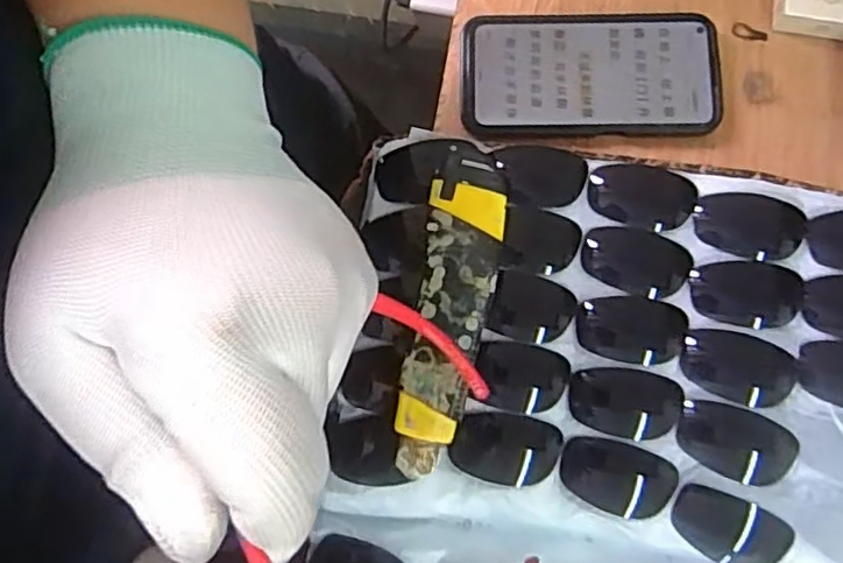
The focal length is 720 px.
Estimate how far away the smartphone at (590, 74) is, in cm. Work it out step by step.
Edges: (460, 77), (720, 74)
Actual span across the line of sight ≈ 16.9 cm
Span in pixels = √((720 − 460)² + (77 − 74)²) = 260 px
Distance from the camera = focal length × actual span / span in pixels = 720 × 16.9 / 260 = 46.8 cm
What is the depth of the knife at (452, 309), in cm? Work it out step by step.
Edges: (475, 147), (427, 475)
Actual span across the line of sight ≈ 16.5 cm
Span in pixels = √((475 − 427)² + (475 − 147)²) = 331 px
Distance from the camera = focal length × actual span / span in pixels = 720 × 16.5 / 331 = 35.9 cm
